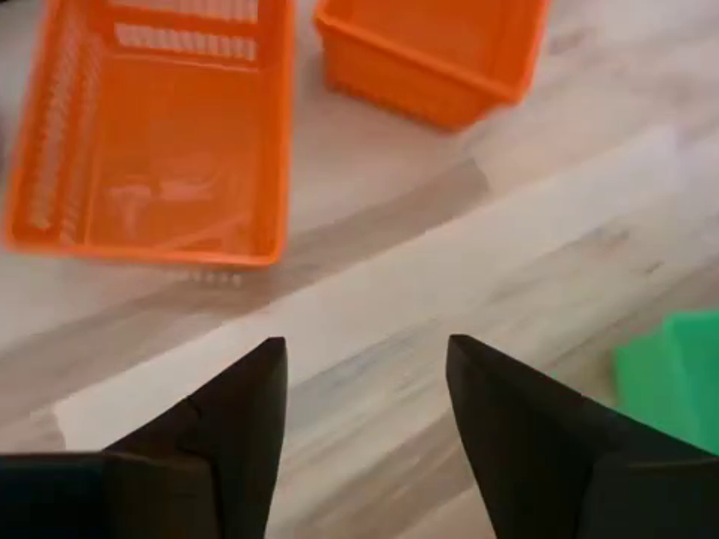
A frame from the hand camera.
Q1. Along the approach direction, how far is the green basket at <704, 375> past the fingertips?
A1. 15 cm

Q2. What lateral correction lines the TCP up with the orange basket at <462, 80>?
A2. 6 cm to the right

Q3. Going 40 cm along the direction the fingers point: short of the orange basket at <462, 80> still? Write 1 for yes and 0 for no.
A3. 0

